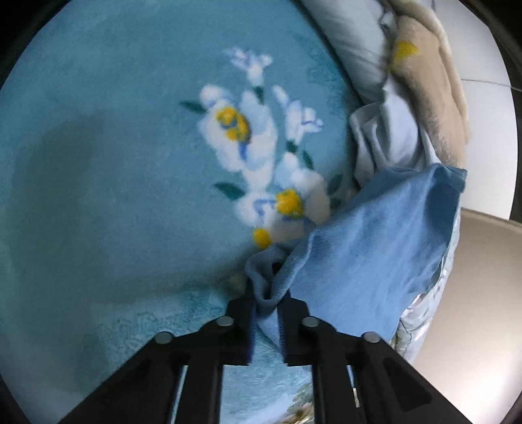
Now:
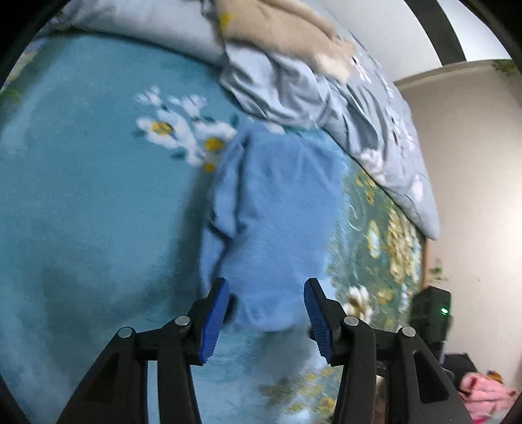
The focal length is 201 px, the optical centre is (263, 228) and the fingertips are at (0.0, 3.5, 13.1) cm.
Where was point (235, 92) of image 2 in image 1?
[359, 143]
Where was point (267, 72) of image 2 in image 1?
[407, 149]
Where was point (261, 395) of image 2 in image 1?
out of view
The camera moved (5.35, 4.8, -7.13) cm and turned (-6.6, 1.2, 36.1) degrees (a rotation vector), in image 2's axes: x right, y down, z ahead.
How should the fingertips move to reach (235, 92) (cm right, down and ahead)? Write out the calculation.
Same point in image 1: (359, 143)
Lens distortion: too large to triangulate
Depth ≈ 21.4 cm
Right of the camera ≈ -3.7 cm
Down from the camera ≈ -17.6 cm
Offset = (right, down, depth) - fingertips = (-3.7, -17.6, 21.4) - (0.0, 3.5, 13.1) = (-3.7, -21.1, 8.3) cm
Between the fingers? no
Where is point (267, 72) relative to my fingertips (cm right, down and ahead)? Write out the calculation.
Same point in image 1: (407, 149)
Lens distortion: too large to triangulate
Depth ≈ 20.4 cm
Right of the camera ≈ 0.5 cm
Down from the camera ≈ -20.4 cm
Offset = (right, down, depth) - fingertips = (0.5, -20.4, 20.4) - (0.0, 3.5, 13.1) = (0.5, -23.9, 7.3) cm
Between the fingers? no
